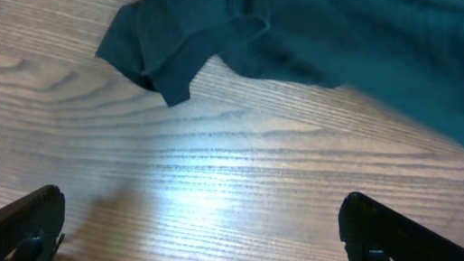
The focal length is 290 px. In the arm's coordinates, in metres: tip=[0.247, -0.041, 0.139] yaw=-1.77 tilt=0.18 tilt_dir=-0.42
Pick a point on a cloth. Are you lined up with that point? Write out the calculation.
Cloth: at (324, 11)
Where the gripper would land: (195, 89)
Offset right in the image ~ 0.098 m
Offset up in the image ~ 0.063 m
Image right, in the arm's axes = (cos(yaw), sin(yaw)) = (cos(-1.77), sin(-1.77)) = (-0.198, -0.980)
Image up, in the arm's axes = (-sin(yaw), cos(yaw)) = (0.980, -0.198)
Move = offset right * image right + offset up * image up = 0.098 * (-0.198, -0.980) + 0.063 * (0.980, -0.198) = (0.042, -0.109) m
New position = tip + move = (0.247, -0.041) + (0.042, -0.109) = (0.289, -0.150) m
Length of the move = sqrt(0.042**2 + (-0.109)**2) = 0.117 m
Lined up (within 0.02 m)? 0.117 >= 0.02, so no
